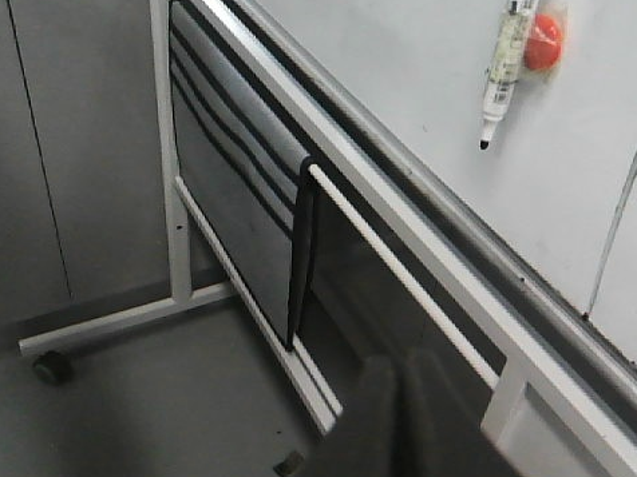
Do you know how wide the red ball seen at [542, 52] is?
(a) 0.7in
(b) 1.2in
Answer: a
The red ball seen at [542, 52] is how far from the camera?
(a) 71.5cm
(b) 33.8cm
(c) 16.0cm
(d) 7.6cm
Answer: b
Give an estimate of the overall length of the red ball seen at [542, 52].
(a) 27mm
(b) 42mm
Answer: a
